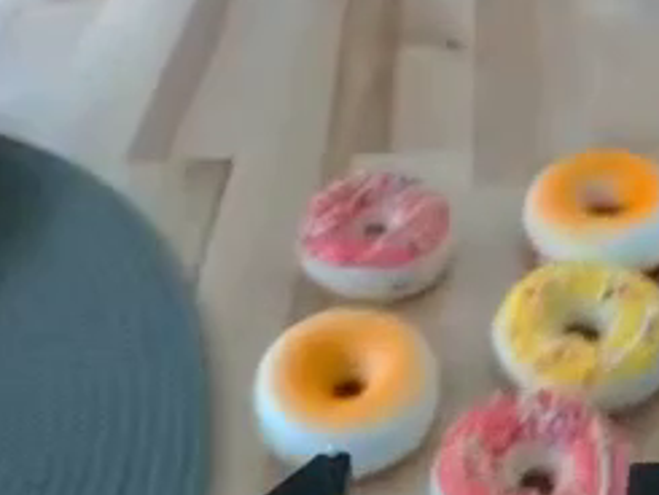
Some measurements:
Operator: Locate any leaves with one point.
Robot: Not in frame
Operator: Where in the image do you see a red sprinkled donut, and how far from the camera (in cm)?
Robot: [528, 485], 20.0 cm
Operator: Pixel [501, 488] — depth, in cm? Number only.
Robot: 19.3
